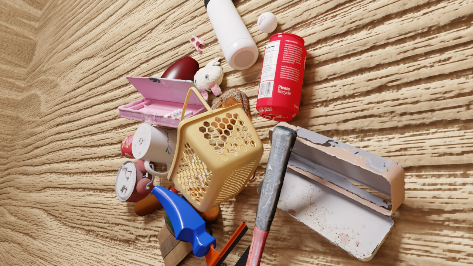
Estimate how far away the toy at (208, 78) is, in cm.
77.9
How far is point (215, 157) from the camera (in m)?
0.546
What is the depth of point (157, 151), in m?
0.768
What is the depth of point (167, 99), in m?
0.746
